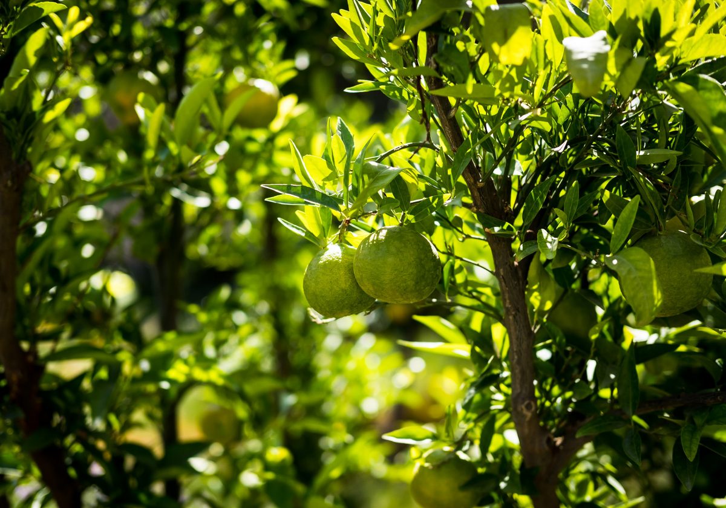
Operator: Estimate the distance between the camera and the green leaf at (348, 153). (Unit: cm) No need to be exact.
Robot: 73 centimetres.
Operator: Estimate the distance between the camera and the shaded leaf at (637, 282). (Unit: cm) No need to be exact.
Robot: 65 centimetres.
